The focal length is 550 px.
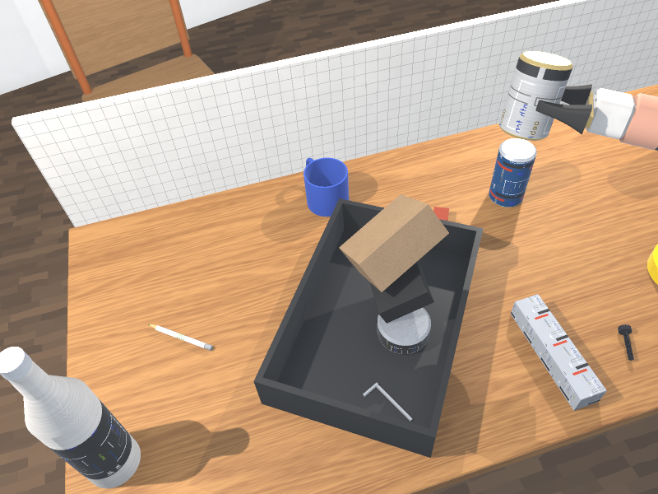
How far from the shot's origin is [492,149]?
3.856ft

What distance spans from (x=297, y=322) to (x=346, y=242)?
0.503 ft

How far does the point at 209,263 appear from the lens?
3.331 feet

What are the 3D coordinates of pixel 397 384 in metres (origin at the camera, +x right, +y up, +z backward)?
(0.105, -0.210, -0.837)

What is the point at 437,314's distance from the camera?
35.93 inches

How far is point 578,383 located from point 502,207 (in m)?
0.390

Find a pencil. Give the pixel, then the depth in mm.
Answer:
(183, 337), 907 mm

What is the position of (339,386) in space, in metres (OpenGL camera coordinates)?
(0.016, -0.214, -0.840)

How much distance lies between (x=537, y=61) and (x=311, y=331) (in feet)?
1.731

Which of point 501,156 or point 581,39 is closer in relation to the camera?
point 501,156

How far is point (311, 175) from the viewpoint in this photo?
1.083 m

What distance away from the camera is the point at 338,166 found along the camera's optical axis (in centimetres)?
107.3

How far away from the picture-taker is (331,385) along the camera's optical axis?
2.762 feet

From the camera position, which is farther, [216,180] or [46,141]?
[216,180]

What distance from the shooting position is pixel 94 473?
71.8 cm

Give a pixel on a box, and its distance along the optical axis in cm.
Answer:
(403, 295), 84.2 cm

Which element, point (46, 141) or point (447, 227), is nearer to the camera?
point (447, 227)

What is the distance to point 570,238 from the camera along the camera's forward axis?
3.299 feet

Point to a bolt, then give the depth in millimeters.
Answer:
[625,333], 860 millimeters

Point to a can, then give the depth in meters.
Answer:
(512, 172), 0.993 meters

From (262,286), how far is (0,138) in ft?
7.090
